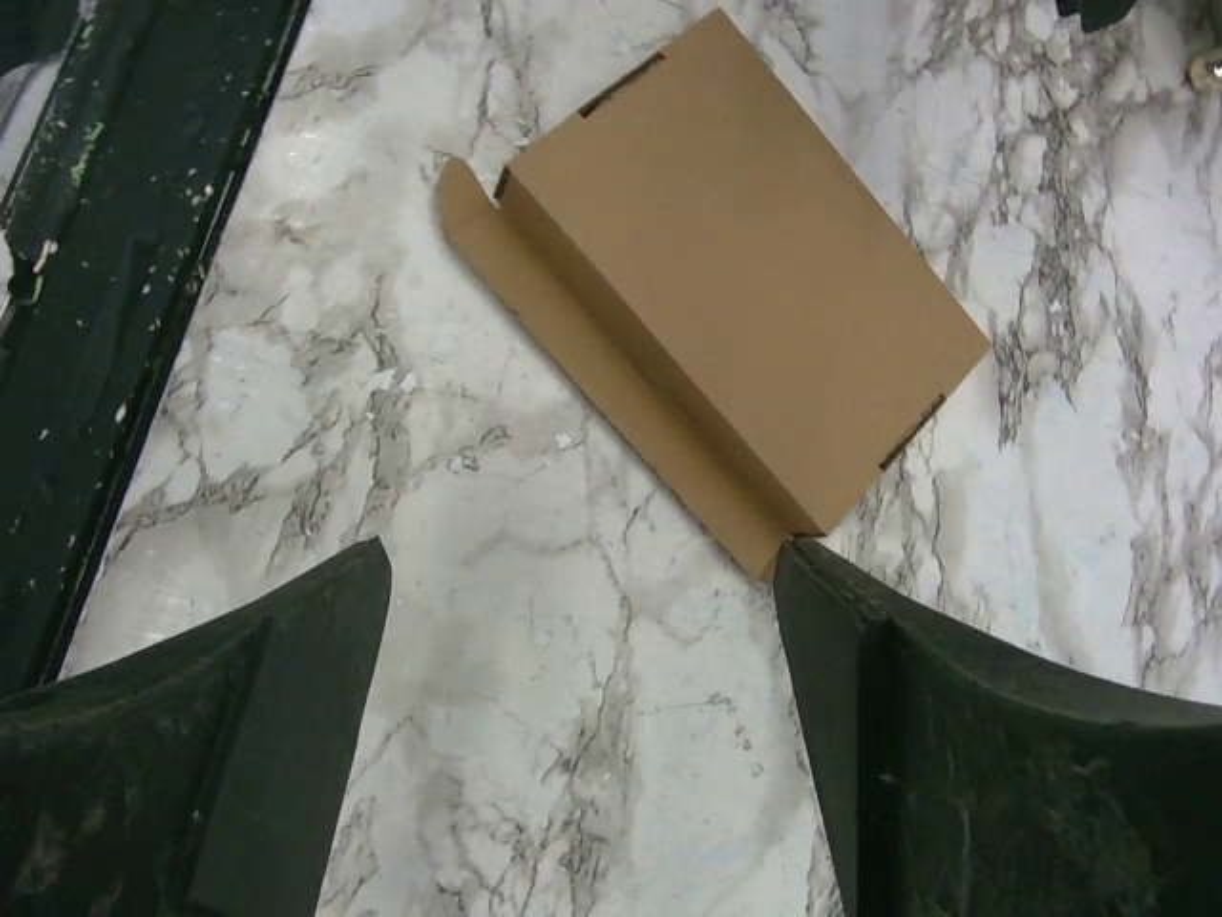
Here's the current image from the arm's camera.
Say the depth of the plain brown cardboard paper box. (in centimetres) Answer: Roughly 31.1 cm
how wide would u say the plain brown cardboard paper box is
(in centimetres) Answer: Roughly 19.7 cm
